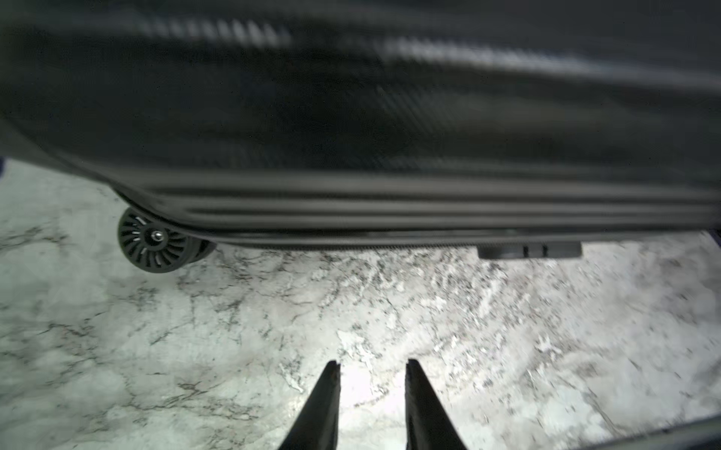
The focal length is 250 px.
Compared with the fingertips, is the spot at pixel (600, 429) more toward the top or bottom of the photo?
bottom
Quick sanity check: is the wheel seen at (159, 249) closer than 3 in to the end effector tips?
no
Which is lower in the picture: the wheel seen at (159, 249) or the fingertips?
the fingertips
